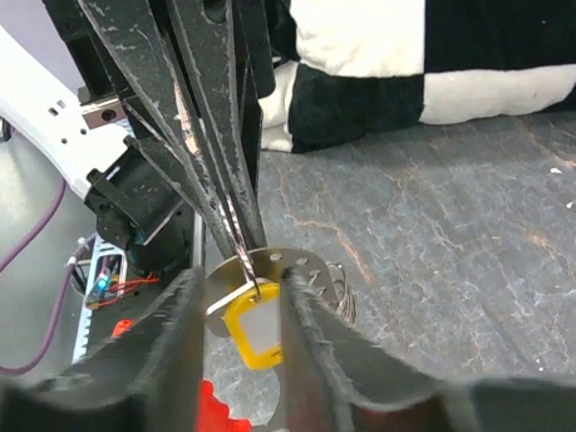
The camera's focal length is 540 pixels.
1. How far does the camera sit from the yellow-capped key located at x=251, y=315?
~162 millimeters.
2. how much do we shift the wrist sideways to center the fingers on the yellow-capped key located at x=251, y=315
Right 3 millimeters.
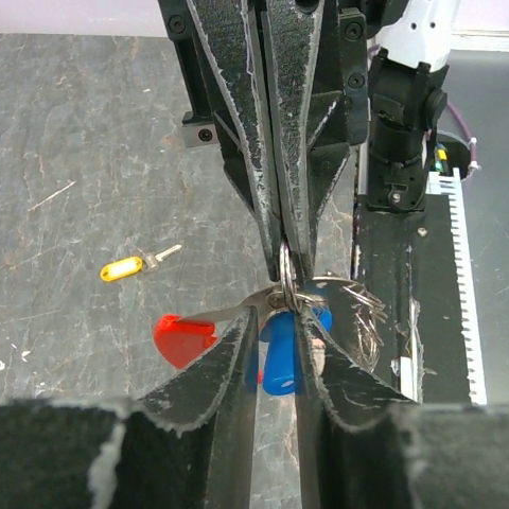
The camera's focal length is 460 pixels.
3. How far does the camera sit from the blue-capped key located at x=277, y=333?
~145 millimeters.
4. how much do we shift the wrist sideways to center the fingers on the blue-capped key located at x=277, y=333
Right 1 millimeter.
